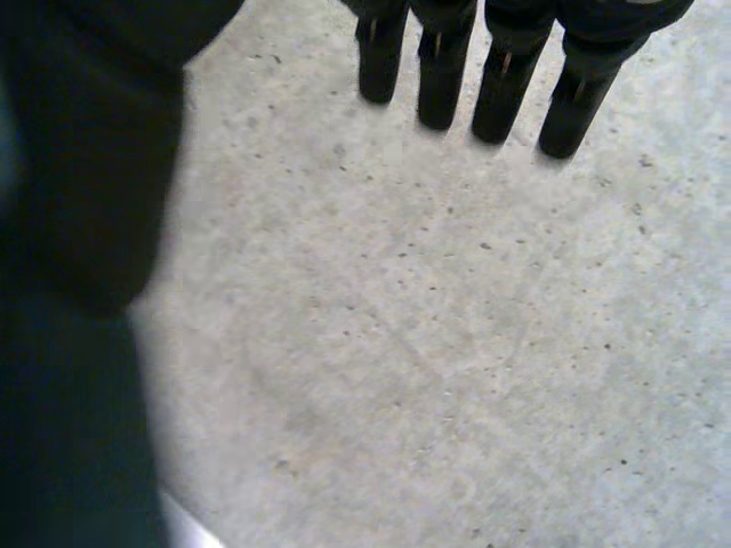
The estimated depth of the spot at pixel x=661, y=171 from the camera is 52.4 centimeters.
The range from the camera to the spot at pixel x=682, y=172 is 52.4 centimeters.
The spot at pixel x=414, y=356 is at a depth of 50.9 centimeters.
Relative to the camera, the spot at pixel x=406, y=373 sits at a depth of 50.8 centimeters.
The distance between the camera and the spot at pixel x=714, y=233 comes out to 52.2 centimeters.
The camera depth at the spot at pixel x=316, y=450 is 50.3 centimeters.
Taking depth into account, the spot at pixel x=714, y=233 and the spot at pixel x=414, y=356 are 38.2 centimeters apart.
